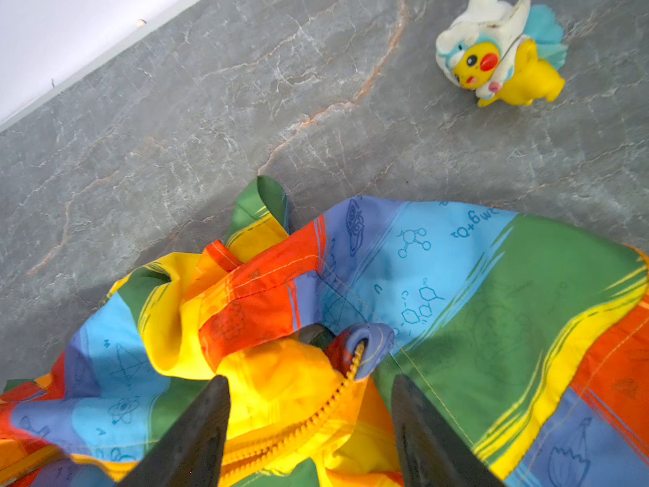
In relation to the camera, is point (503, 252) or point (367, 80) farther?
point (367, 80)

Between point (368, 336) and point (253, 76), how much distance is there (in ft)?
0.73

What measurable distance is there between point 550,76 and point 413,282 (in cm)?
12.4

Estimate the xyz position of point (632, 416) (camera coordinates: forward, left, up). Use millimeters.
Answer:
(141, -145, -77)

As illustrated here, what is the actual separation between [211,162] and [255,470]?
0.719 feet

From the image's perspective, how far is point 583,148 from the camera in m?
0.17

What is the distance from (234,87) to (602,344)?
0.988 ft

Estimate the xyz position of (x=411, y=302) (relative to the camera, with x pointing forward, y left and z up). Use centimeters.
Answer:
(16.2, -5.0, -3.2)

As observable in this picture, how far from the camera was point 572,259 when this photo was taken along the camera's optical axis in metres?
0.15

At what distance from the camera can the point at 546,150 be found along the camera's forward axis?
0.18 meters

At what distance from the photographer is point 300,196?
0.22 m

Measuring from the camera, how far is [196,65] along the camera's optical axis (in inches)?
9.99

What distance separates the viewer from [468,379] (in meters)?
0.15

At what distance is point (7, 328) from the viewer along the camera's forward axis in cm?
33.0

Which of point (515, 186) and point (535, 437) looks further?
point (515, 186)

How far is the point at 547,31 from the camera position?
0.15 m

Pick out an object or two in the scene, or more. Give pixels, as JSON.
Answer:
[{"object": "zipper", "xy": [337, 396]}]

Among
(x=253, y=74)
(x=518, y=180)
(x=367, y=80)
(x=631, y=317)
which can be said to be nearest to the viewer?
(x=631, y=317)
